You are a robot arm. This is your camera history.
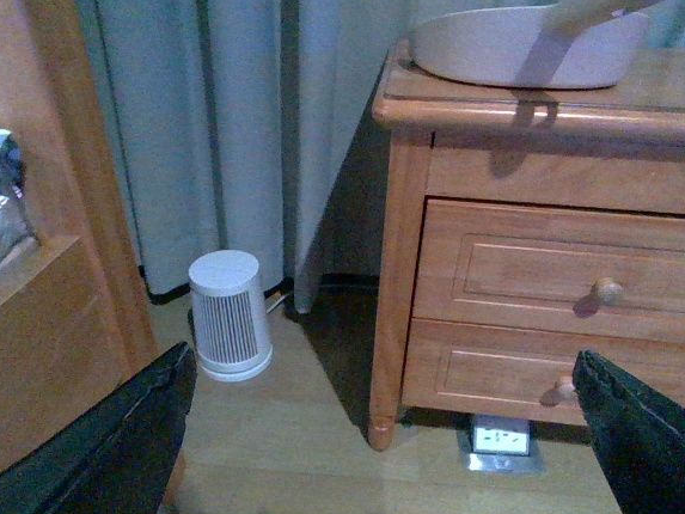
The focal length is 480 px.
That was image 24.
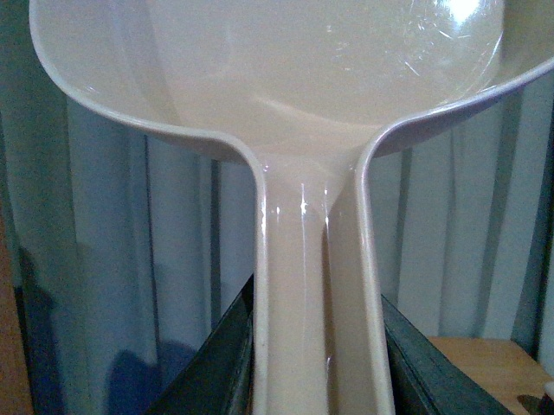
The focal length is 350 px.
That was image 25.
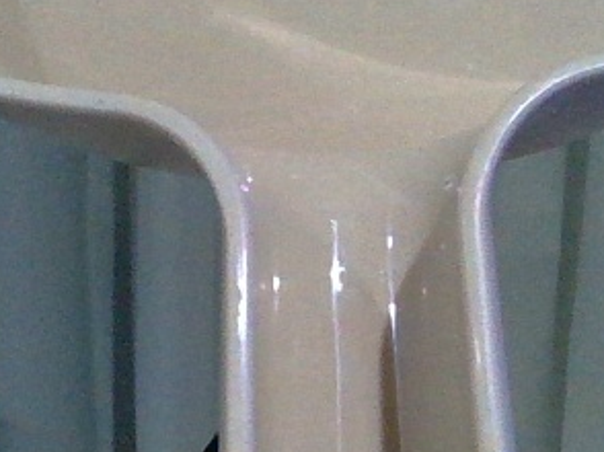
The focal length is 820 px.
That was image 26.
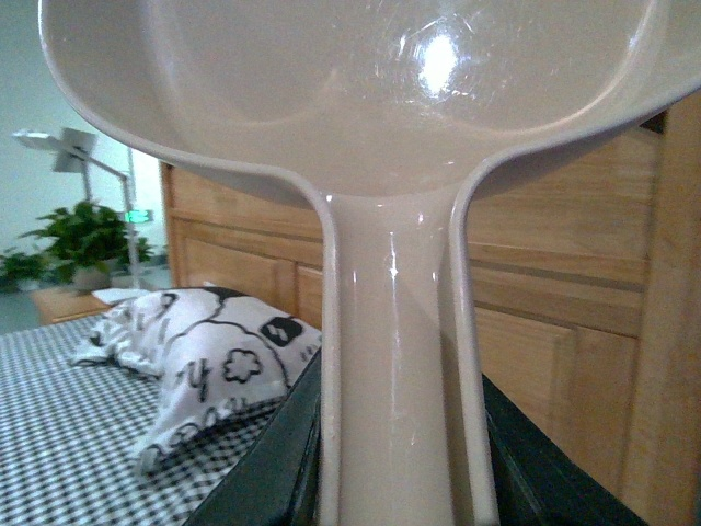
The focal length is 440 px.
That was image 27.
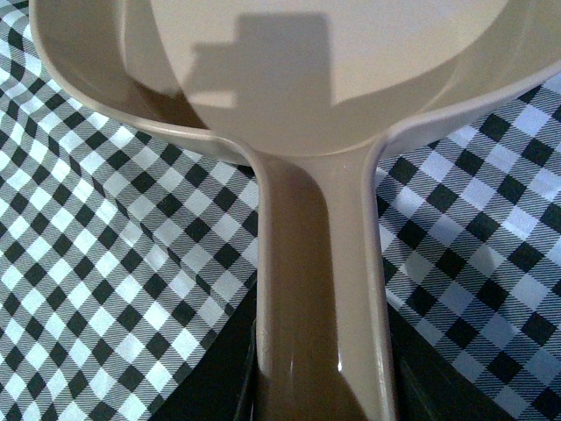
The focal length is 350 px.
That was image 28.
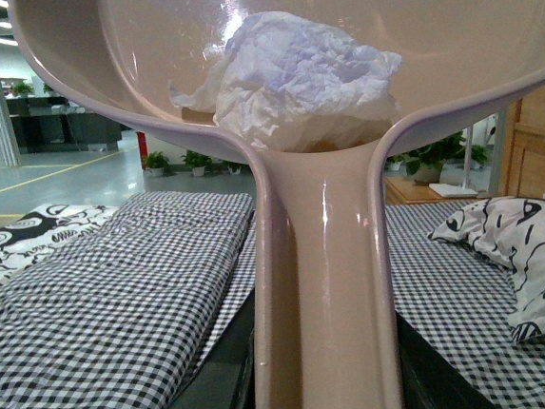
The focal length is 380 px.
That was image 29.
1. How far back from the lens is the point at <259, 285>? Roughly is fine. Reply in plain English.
It's 78 mm away.
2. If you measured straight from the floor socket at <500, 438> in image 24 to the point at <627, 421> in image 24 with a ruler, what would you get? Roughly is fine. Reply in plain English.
Around 644 mm, point to point.
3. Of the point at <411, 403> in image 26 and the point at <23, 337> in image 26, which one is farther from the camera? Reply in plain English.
the point at <23, 337> in image 26
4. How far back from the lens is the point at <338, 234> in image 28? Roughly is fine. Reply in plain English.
The point at <338, 234> in image 28 sits about 91 mm away.
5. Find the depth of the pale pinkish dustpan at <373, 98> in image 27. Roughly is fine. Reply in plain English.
Looks like 164 mm.
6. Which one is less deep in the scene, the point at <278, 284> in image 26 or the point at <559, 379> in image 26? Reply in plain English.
The point at <278, 284> in image 26 is the nearer one.
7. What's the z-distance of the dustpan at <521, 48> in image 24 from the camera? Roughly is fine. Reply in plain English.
Roughly 403 mm.
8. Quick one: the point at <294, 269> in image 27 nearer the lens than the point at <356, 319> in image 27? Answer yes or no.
No
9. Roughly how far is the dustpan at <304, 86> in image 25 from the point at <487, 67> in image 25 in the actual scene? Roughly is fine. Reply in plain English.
82 mm or so.
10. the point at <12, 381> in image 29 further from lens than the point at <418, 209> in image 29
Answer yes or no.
No
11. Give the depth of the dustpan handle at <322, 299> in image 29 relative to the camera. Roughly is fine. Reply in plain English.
About 84 mm from the camera.
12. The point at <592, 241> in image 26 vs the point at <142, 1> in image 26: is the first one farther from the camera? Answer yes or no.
Yes
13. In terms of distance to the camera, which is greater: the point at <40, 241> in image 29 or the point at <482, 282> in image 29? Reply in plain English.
It's the point at <40, 241> in image 29.
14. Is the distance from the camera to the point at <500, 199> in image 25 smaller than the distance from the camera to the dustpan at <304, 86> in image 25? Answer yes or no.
No
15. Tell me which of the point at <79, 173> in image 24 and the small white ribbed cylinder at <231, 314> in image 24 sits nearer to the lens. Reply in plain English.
It's the point at <79, 173> in image 24.
